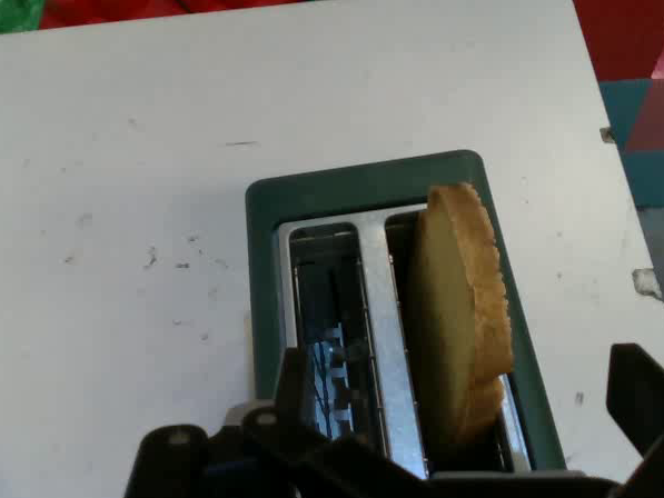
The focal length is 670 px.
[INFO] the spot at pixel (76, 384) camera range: 47.6 cm
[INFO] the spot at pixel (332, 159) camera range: 55.6 cm
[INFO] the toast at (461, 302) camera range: 26.6 cm
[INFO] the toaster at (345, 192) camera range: 34.0 cm
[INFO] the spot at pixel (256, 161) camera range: 56.3 cm
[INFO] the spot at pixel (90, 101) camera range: 61.6 cm
